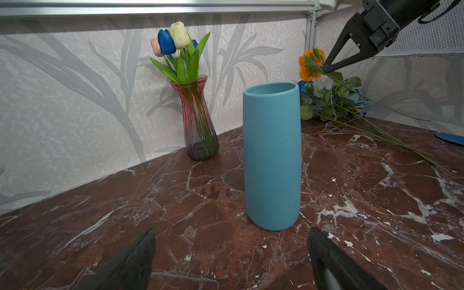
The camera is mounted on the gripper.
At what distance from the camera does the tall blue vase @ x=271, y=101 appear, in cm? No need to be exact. The depth is 19 cm.
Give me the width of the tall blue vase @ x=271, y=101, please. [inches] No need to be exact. roughly 3 in
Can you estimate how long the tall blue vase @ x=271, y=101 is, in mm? Somewhere around 222 mm.
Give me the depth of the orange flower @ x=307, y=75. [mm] I'd estimate 383 mm.
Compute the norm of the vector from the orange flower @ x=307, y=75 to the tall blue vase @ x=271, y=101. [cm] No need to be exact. roughly 26 cm
